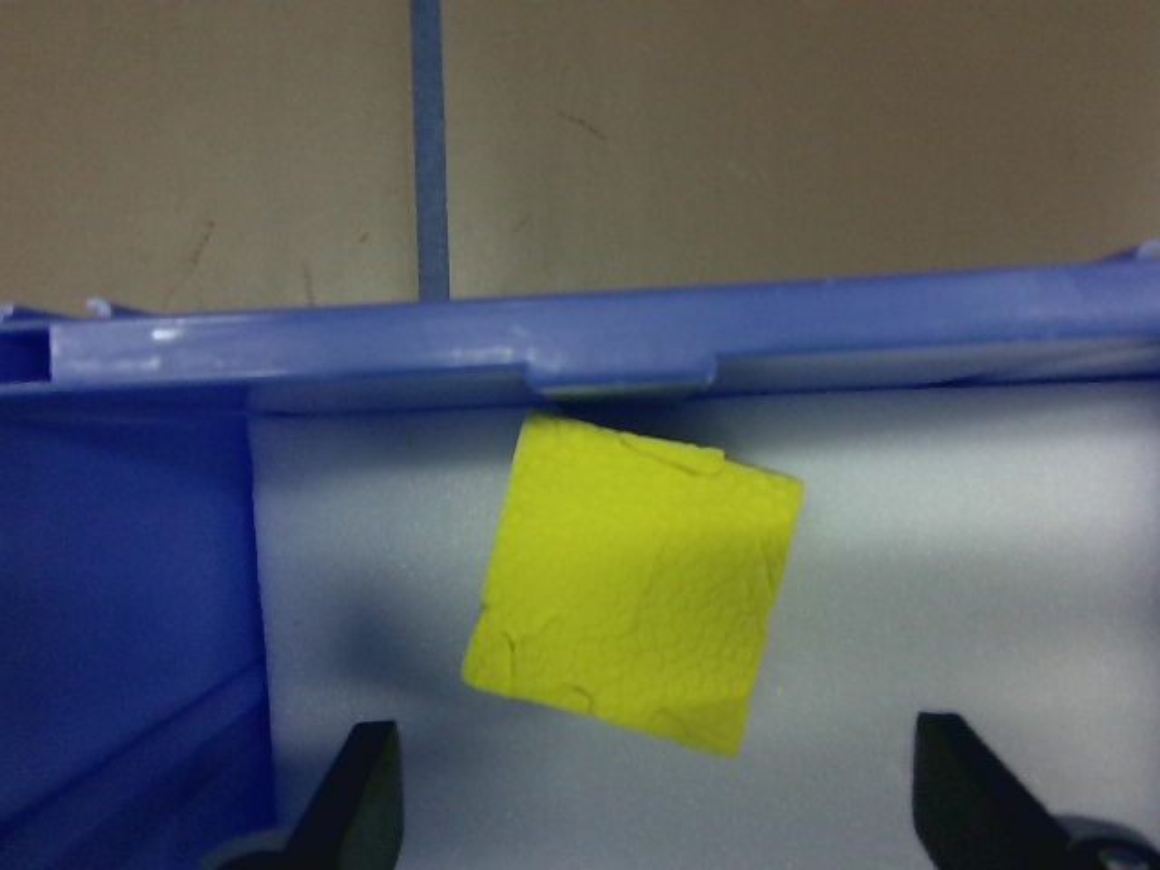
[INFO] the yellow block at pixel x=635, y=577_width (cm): 5.9
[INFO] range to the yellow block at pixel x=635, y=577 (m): 0.175
